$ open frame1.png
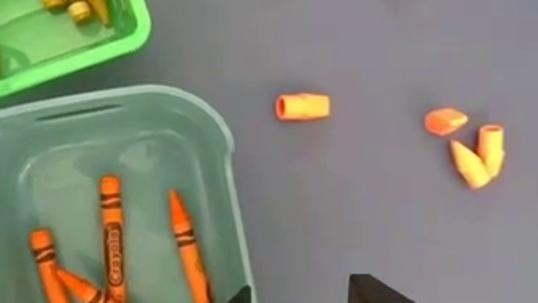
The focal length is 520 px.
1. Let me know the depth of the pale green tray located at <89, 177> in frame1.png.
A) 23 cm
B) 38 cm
A
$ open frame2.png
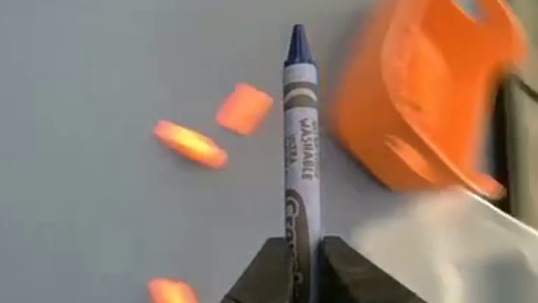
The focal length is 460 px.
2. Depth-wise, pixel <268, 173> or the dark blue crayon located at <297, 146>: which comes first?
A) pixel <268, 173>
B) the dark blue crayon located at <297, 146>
B
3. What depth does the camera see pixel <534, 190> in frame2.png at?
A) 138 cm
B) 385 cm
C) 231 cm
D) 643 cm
C
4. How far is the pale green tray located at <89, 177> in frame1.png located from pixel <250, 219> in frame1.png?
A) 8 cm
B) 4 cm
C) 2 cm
A
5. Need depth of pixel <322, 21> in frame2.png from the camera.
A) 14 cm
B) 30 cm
B
